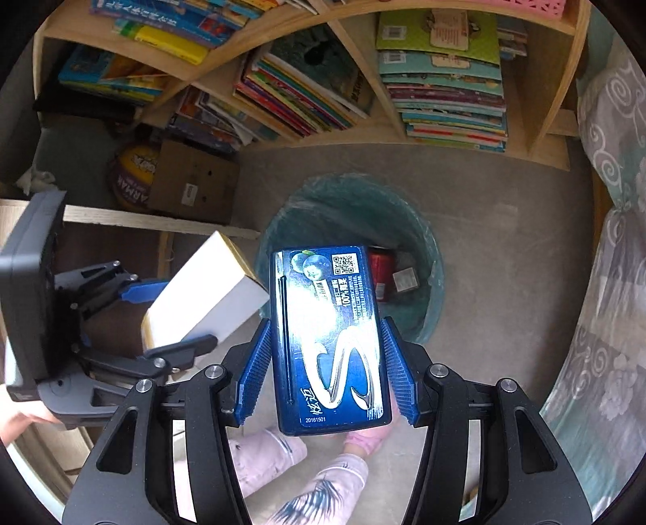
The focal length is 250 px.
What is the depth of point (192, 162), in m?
0.580
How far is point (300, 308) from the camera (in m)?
0.110
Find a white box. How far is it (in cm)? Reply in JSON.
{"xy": [216, 292], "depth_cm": 15.0}
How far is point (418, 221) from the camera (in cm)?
23.5
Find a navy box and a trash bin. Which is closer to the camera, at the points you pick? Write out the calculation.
Navy box: pixel (330, 381), depth ≈ 9.6 cm
Trash bin: pixel (351, 208), depth ≈ 33.4 cm
Compare the depths: 9.6 < 33.4
Closer to the camera: navy box
